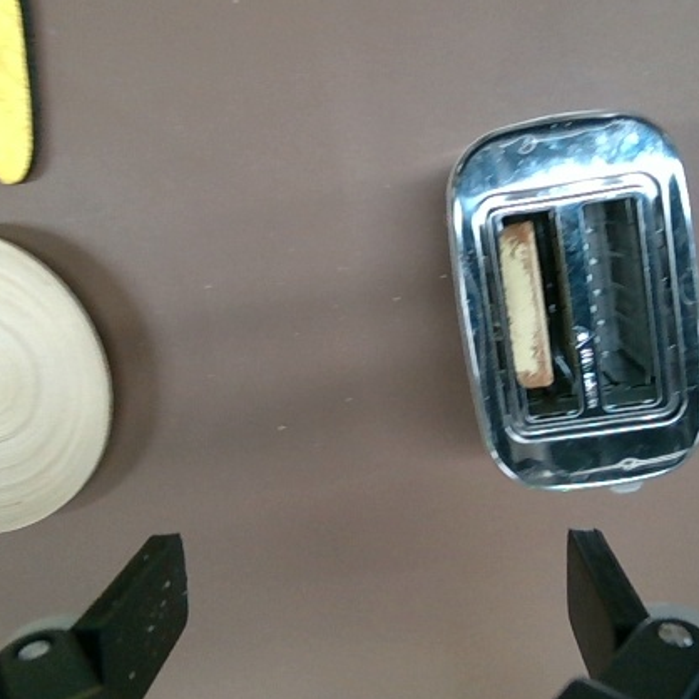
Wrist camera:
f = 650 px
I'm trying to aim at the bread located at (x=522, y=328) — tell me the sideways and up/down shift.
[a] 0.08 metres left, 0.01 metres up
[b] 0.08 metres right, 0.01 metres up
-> [b] 0.08 metres right, 0.01 metres up
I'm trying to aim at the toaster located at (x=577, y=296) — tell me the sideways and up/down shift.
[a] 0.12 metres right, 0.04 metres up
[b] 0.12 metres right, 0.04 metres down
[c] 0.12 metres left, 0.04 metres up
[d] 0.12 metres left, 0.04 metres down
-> [a] 0.12 metres right, 0.04 metres up
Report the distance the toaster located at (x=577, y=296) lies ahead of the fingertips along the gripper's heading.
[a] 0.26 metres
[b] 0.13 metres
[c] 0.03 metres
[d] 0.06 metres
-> [a] 0.26 metres
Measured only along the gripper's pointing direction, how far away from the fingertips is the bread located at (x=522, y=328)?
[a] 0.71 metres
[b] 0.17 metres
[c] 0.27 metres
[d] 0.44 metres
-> [c] 0.27 metres
